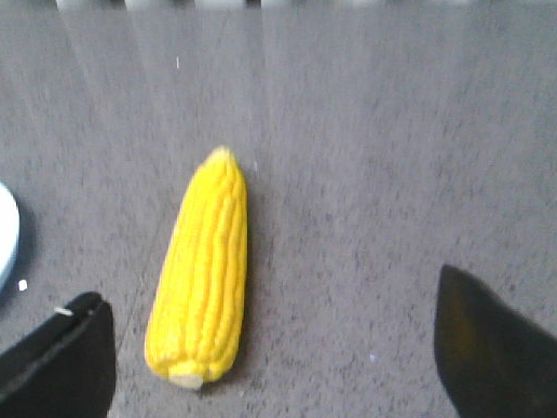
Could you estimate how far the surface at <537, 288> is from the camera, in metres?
0.340 metres
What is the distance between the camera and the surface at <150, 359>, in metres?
0.284 metres
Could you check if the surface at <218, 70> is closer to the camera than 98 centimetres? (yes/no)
yes
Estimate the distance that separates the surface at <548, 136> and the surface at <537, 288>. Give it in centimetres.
15.8 centimetres
